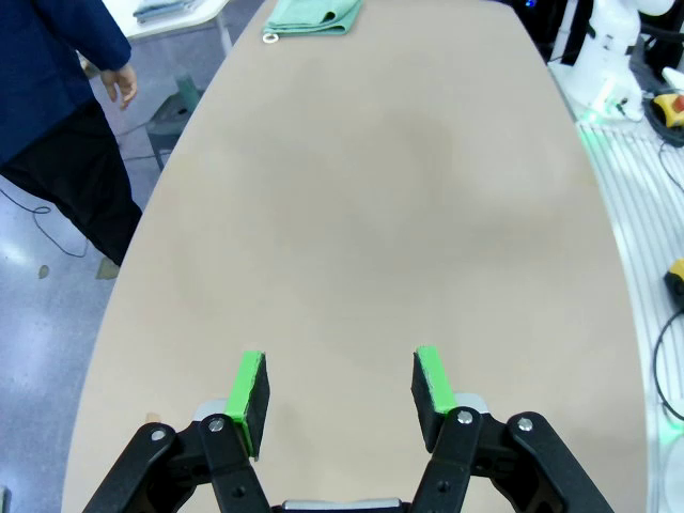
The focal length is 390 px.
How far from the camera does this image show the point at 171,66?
223.3 cm

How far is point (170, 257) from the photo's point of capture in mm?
422

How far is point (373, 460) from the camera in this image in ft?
0.99

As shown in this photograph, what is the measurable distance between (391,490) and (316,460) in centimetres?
6.9

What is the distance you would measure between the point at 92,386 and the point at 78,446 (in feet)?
0.23

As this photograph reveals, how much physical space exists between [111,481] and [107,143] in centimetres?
90.1

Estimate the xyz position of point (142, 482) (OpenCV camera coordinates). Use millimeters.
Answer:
(-47, 51, 73)

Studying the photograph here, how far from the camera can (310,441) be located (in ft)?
1.03

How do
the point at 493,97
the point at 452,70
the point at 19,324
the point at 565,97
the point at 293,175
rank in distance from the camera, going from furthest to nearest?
1. the point at 19,324
2. the point at 565,97
3. the point at 452,70
4. the point at 493,97
5. the point at 293,175

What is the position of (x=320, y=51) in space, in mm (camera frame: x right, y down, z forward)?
(-36, -377, 619)

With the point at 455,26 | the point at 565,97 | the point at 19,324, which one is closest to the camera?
the point at 455,26

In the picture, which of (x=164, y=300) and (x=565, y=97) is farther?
(x=565, y=97)

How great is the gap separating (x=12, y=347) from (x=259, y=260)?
1.78 metres

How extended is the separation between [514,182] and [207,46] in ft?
8.06

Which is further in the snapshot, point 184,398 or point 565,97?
point 565,97

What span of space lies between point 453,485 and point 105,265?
5.890ft

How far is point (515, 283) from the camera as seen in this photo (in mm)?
374

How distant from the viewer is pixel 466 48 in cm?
60.5

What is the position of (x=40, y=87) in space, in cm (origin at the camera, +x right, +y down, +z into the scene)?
(-57.9, -34.1, 52.7)

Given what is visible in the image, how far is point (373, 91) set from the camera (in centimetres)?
54.4

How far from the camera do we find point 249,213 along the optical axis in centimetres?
44.3

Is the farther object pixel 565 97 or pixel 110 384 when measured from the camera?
pixel 565 97

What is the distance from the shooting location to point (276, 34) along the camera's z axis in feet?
2.19
